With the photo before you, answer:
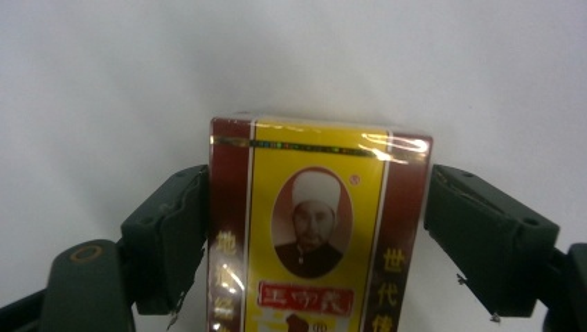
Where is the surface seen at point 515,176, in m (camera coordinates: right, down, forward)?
(0.077, 0.004, 0.103)

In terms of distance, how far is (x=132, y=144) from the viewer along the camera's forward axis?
0.11 meters

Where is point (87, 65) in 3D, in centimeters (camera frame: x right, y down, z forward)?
(-7.2, -3.5, 10.5)

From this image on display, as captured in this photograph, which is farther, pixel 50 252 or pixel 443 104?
pixel 50 252

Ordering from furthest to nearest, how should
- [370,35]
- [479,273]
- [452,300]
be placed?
[452,300] → [370,35] → [479,273]

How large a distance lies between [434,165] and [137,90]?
0.346 ft

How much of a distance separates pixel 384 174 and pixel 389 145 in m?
0.01

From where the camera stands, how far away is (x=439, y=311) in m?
0.12

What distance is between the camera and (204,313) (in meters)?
0.12

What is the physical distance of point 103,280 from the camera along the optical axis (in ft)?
0.17

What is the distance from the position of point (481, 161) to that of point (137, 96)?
0.401 ft

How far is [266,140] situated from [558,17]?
3.79 inches

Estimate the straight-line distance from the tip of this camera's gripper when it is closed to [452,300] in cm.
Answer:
7.1

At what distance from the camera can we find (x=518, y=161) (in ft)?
0.33

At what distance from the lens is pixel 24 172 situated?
0.12 m

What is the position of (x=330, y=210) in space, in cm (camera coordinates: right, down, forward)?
(1.0, 1.3, 8.3)

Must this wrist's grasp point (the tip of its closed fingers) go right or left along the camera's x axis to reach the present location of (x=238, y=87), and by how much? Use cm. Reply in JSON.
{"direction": "left", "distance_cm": 2.8}

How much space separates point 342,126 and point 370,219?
2.7 cm

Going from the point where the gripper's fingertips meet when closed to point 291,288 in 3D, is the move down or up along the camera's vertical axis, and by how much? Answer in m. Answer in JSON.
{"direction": "down", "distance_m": 0.030}

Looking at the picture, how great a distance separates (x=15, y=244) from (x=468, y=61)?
18.5 centimetres

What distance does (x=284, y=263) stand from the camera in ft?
0.29

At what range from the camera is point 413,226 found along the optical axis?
0.256ft

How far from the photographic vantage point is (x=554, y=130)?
0.10 meters

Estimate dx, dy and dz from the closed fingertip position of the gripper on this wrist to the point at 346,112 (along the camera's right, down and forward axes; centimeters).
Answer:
(1.0, -2.5, -0.9)

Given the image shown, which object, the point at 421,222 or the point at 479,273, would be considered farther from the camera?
the point at 421,222

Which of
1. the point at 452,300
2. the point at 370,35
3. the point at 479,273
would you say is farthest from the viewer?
the point at 452,300
